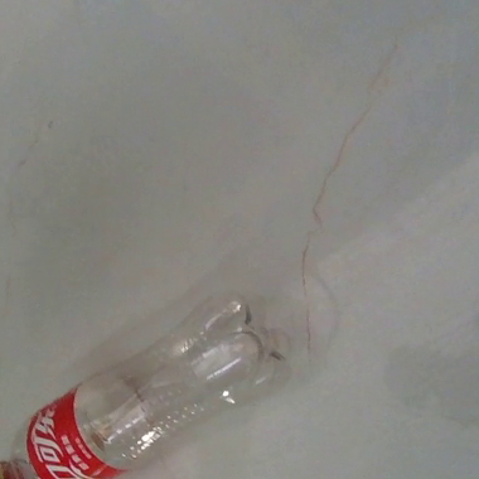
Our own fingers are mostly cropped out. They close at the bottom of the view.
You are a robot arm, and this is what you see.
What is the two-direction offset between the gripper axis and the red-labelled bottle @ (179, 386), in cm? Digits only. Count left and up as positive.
3.5, -8.9

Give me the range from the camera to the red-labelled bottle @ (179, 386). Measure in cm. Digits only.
26.4

